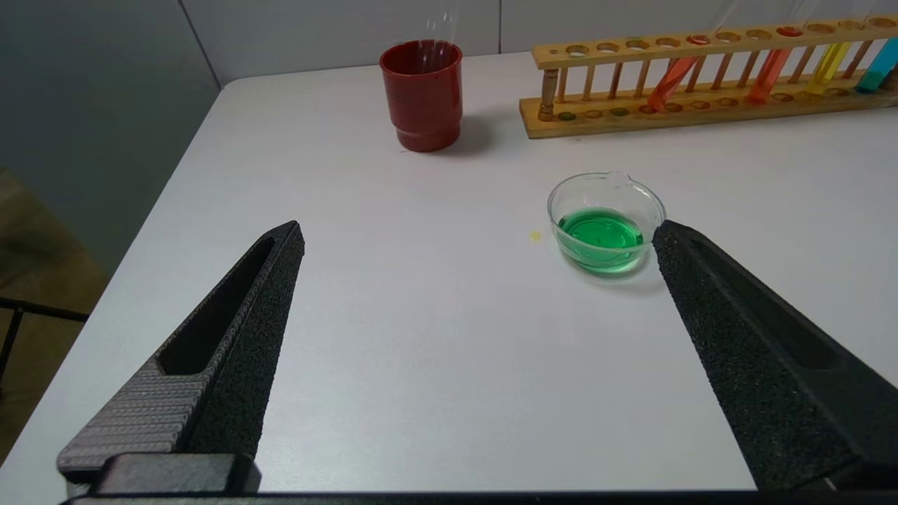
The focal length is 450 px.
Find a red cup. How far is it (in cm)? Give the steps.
Pixel: (422, 92)
Edges: (420, 41), (420, 151)
Size in the image = 151 − 41 = 110 px
Real size ≈ 11.4 cm
Distance from the camera = focal length × real size ÷ size in the image = 450 × 11.4 ÷ 110 = 46.6 cm
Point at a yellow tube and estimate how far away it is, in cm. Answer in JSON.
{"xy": [831, 60], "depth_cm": 46.4}
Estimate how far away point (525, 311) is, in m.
0.337
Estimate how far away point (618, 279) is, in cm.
35.1
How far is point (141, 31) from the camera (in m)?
0.598
